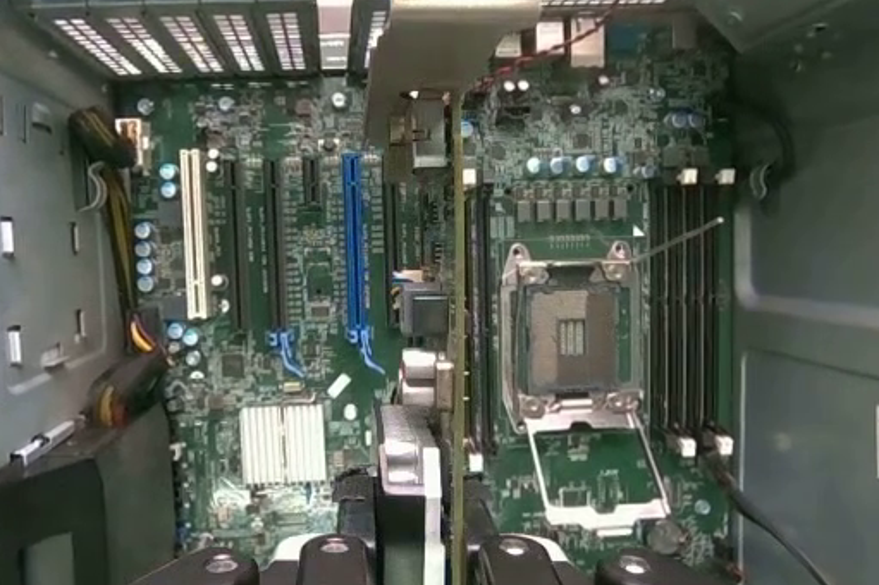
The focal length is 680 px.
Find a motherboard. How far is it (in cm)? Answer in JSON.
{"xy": [293, 267], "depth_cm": 35.8}
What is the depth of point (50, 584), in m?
0.234
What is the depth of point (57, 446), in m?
0.257
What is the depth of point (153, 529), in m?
0.311
